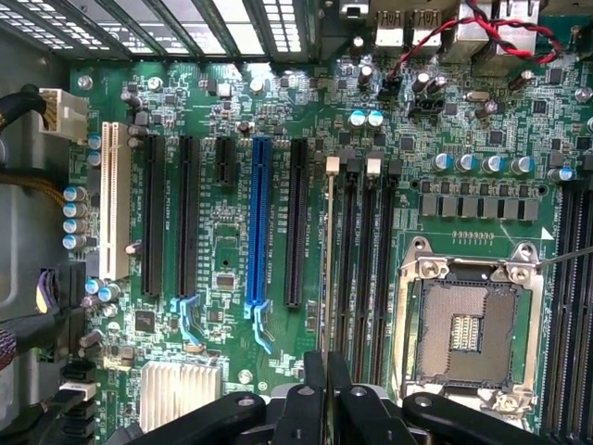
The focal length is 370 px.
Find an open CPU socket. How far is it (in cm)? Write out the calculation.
Position in the image: (463, 324)
Opposite edges: (395, 326), (539, 335)
Size in pixels = √((539 - 395)² + (335 - 326)²) = 144 px
Actual size ≈ 7.7 cm
Depth = focal length · actual size / size in pixels = 370 · 7.7 / 144 = 19.8 cm
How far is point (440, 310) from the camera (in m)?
0.198
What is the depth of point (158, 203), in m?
0.207
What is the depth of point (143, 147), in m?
0.203
